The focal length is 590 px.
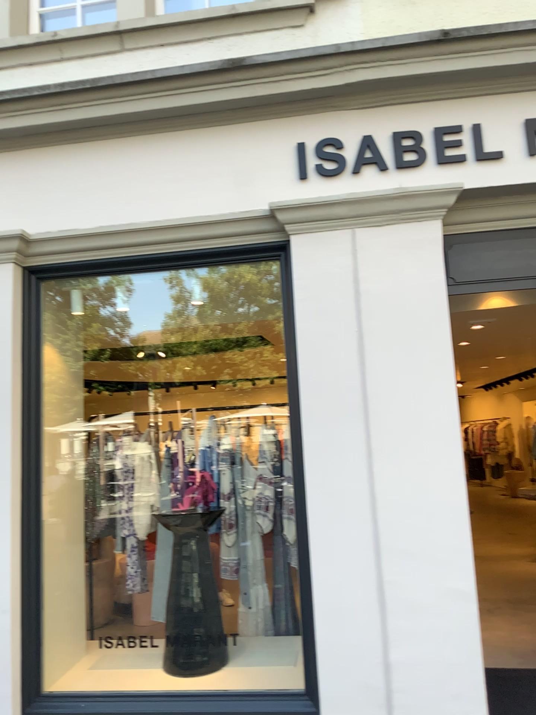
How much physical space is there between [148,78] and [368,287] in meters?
1.45

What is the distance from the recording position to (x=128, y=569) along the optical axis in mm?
3734

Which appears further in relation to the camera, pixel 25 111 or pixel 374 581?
pixel 25 111

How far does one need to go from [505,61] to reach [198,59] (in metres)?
1.45

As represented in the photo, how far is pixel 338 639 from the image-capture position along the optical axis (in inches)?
101

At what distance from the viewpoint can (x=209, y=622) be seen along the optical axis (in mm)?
3100

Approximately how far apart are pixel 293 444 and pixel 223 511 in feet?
4.06

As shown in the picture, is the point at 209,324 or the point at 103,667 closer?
the point at 103,667

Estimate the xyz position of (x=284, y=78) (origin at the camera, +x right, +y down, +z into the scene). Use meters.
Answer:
(0.07, -1.29, 2.76)

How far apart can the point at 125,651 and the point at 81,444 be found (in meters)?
1.22

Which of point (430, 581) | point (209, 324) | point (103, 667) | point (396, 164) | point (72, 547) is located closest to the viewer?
point (430, 581)

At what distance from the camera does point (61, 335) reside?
3.27m

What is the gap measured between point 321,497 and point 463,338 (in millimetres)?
2399

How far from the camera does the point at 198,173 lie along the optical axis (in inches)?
116

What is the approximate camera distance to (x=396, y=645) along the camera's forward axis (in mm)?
2541

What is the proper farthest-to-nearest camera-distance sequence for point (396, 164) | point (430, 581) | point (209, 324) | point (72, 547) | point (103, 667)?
point (209, 324)
point (72, 547)
point (103, 667)
point (396, 164)
point (430, 581)

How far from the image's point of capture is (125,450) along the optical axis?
3.90 metres

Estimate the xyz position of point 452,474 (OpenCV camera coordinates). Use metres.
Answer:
(0.81, 0.53, 2.62)

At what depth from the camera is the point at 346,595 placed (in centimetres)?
259

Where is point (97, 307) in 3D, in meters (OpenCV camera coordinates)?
(-0.94, -0.26, 3.26)

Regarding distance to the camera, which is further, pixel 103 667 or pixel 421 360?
pixel 103 667

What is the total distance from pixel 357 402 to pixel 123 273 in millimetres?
1391

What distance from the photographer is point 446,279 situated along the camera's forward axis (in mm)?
2990
